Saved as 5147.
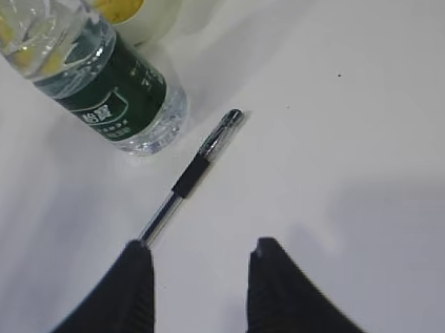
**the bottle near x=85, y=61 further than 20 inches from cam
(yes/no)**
No

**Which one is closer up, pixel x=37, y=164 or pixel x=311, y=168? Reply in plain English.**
It looks like pixel x=311, y=168 is nearer.

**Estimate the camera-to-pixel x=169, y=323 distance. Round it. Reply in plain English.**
Close to 12 inches.

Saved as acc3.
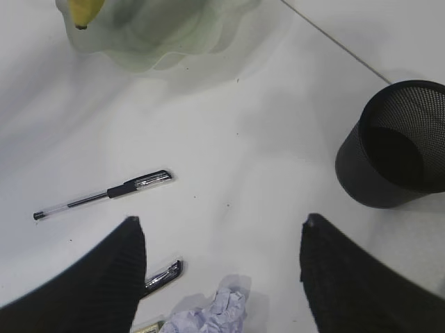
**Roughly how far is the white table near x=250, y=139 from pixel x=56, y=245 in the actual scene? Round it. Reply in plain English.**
About 9 inches.

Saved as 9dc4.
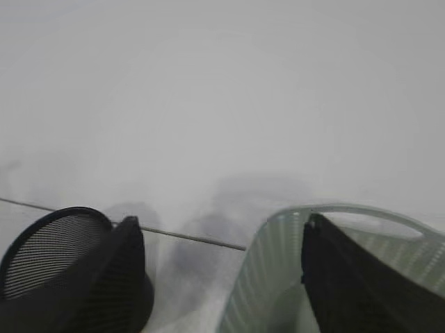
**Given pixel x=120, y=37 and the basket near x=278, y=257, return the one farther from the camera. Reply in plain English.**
Pixel x=120, y=37 is farther.

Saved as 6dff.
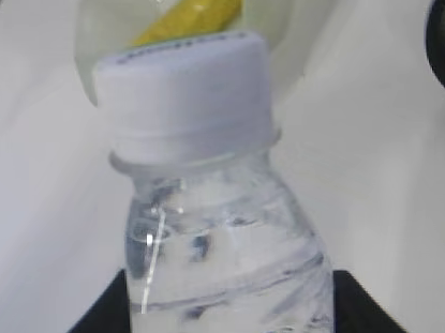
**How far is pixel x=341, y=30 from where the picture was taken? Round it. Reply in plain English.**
15 inches, roughly.

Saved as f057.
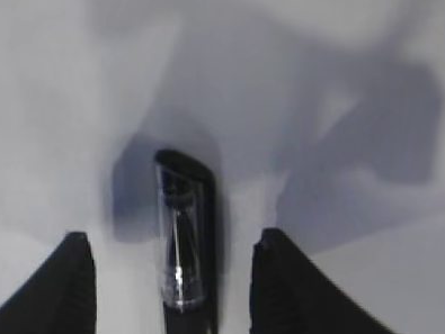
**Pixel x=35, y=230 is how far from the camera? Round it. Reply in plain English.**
Maybe 5 inches.

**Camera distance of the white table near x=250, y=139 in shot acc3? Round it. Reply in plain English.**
14 inches.

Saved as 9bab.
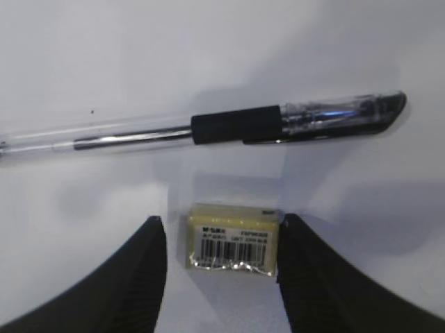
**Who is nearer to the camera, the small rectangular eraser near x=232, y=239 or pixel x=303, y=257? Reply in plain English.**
Closer: pixel x=303, y=257

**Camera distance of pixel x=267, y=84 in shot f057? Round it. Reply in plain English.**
The depth is 5 inches.

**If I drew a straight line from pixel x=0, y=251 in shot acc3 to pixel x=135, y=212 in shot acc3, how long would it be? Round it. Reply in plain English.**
Straight line: 6 inches.

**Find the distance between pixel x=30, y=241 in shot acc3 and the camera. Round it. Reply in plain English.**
Somewhere near 14 inches.

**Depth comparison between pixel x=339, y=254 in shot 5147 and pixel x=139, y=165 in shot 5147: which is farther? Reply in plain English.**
The more distant is pixel x=139, y=165 in shot 5147.

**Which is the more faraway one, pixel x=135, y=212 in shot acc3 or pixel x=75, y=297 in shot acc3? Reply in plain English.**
Probably pixel x=135, y=212 in shot acc3.

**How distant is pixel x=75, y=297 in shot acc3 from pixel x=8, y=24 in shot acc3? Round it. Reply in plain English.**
They're about 20 inches apart.

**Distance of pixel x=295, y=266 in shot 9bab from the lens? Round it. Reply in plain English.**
It's 4 inches away.

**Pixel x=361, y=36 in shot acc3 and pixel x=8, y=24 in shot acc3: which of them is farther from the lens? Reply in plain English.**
Pixel x=8, y=24 in shot acc3, I'd say.

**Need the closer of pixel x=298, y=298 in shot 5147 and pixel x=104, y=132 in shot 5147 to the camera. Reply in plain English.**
Should be pixel x=298, y=298 in shot 5147.

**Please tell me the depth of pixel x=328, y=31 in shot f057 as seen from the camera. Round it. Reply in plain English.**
4 inches or so.

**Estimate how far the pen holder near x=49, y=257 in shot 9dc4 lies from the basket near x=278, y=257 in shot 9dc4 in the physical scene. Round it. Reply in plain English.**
Just about 7 inches.

